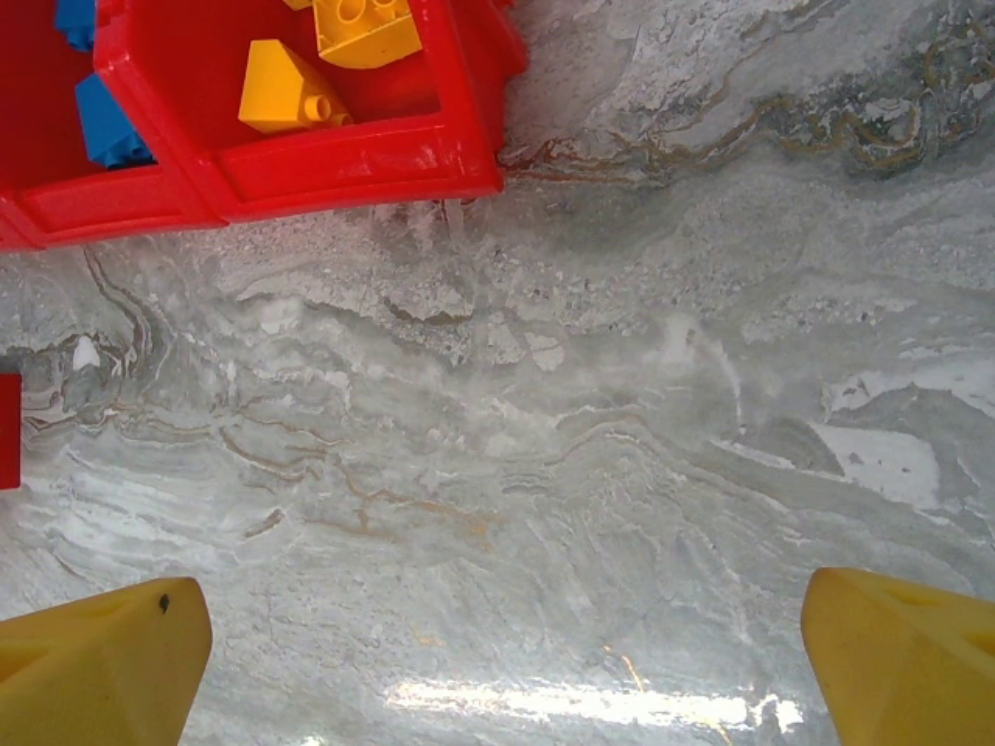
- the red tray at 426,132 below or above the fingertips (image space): Above
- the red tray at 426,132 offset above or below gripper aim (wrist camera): Up by 5.9 centimetres
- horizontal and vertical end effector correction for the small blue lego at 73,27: Left by 19.9 centimetres / up by 9.9 centimetres
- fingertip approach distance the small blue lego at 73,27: 25.4 centimetres
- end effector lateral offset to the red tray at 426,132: Left by 2.4 centimetres
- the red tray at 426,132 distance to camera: 19.1 centimetres
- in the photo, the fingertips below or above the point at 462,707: Above
